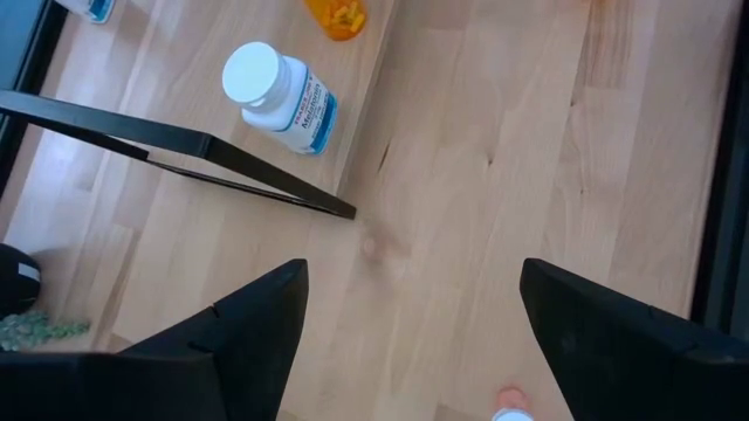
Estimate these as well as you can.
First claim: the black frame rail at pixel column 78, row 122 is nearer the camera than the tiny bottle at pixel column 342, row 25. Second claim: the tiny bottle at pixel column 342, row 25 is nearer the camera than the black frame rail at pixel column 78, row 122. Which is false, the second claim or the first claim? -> the second claim
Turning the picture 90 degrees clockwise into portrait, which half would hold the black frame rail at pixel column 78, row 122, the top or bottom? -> top
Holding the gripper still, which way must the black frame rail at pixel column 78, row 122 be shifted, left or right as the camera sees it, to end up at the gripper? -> right
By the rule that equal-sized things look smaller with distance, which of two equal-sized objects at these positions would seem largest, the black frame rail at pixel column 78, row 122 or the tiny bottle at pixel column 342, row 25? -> the black frame rail
